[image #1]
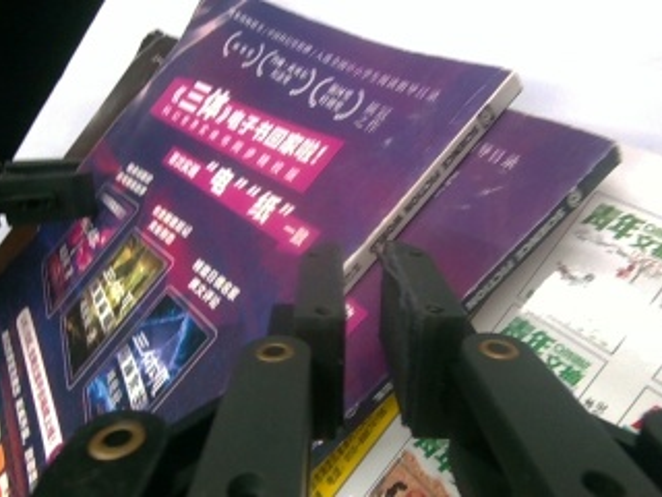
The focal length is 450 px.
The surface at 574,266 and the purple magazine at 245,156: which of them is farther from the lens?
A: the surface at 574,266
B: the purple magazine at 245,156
B
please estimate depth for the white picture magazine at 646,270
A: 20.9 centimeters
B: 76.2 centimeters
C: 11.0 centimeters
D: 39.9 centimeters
C
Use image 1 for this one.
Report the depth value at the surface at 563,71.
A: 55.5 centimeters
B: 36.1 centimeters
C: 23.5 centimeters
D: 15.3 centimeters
D
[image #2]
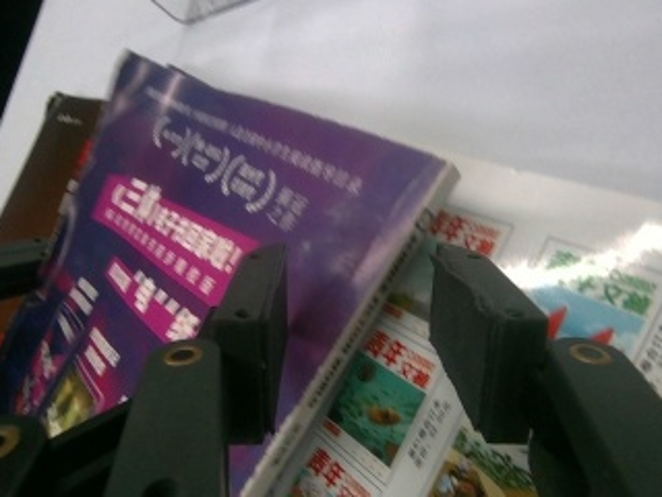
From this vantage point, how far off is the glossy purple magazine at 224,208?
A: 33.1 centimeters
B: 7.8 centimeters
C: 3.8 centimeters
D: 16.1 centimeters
D
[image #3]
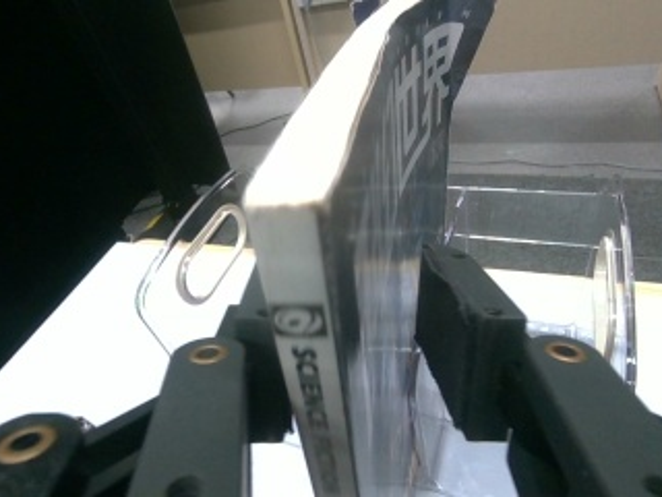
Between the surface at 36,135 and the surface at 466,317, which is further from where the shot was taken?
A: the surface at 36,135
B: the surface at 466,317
A
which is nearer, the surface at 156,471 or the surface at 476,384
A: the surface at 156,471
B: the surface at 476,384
A
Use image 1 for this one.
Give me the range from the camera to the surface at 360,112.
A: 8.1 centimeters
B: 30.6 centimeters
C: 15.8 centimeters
C
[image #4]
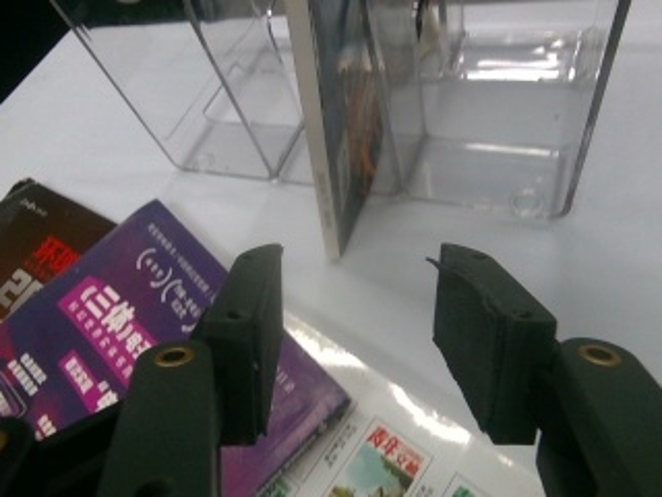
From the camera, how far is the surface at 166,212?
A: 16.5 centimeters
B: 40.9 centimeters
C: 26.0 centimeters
C
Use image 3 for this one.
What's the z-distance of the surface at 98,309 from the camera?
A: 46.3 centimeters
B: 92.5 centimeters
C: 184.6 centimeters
A
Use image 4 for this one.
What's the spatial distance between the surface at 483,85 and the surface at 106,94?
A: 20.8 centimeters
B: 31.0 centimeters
B
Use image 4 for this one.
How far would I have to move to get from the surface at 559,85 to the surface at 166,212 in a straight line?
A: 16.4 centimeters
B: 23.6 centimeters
B
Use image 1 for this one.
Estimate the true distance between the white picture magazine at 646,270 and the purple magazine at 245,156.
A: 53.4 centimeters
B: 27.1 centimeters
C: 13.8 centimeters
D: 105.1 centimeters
C
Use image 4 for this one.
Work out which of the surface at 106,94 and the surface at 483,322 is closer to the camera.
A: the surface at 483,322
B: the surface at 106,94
A
